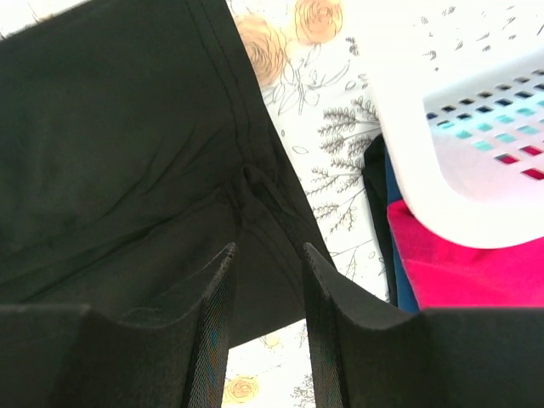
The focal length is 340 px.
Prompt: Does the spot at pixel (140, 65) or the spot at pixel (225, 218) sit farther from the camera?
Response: spot at pixel (225, 218)

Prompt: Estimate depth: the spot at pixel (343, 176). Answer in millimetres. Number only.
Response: 212

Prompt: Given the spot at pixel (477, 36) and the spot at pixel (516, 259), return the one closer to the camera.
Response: spot at pixel (516, 259)

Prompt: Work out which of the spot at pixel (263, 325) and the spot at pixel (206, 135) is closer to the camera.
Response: spot at pixel (206, 135)

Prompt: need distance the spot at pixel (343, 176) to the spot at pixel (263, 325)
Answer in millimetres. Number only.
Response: 122

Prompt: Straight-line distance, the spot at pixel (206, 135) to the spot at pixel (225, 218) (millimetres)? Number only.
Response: 53

